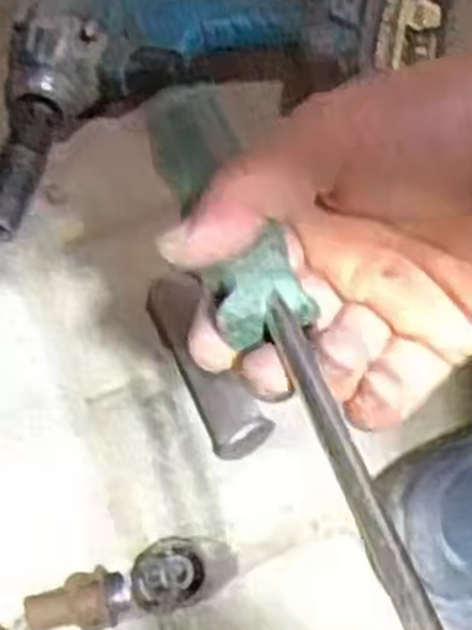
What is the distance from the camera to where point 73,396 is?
535 mm

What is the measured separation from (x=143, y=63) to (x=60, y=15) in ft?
0.166

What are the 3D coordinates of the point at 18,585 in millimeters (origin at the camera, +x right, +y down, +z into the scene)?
(-98, 123, 485)

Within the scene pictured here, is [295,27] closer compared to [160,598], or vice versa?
[160,598]

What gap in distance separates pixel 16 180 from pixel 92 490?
170mm

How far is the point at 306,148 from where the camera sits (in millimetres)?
276

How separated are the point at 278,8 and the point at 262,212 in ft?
1.140

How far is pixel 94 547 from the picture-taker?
1.621 ft

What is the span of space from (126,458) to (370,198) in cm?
27.3

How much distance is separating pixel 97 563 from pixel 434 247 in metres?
0.262

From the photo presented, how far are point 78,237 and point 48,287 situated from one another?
0.034 metres

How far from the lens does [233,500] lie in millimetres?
506

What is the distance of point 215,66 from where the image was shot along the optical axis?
1.976ft

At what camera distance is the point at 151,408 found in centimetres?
53.0

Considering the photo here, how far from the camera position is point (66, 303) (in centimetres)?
55.8

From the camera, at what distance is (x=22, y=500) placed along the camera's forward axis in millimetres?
505

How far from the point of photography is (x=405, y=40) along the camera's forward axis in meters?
0.551

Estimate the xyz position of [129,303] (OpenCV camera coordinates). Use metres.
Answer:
(-0.055, -0.006, 0.556)

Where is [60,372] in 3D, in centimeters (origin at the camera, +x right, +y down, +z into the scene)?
(-8.8, 2.9, 54.1)
